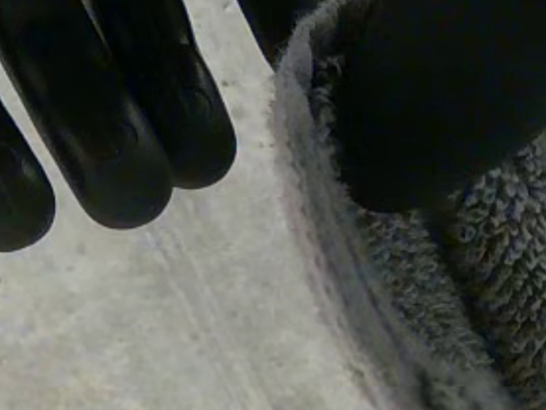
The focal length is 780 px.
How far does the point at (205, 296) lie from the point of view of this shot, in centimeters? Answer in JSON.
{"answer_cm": 63.8}
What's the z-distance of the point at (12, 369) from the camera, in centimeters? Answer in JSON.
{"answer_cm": 57.1}
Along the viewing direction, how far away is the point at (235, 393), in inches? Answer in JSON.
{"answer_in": 24.8}
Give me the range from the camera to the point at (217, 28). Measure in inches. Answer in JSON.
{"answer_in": 27.1}
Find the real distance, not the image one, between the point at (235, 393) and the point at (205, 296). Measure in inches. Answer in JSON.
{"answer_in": 3.3}
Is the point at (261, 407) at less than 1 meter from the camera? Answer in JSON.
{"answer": true}
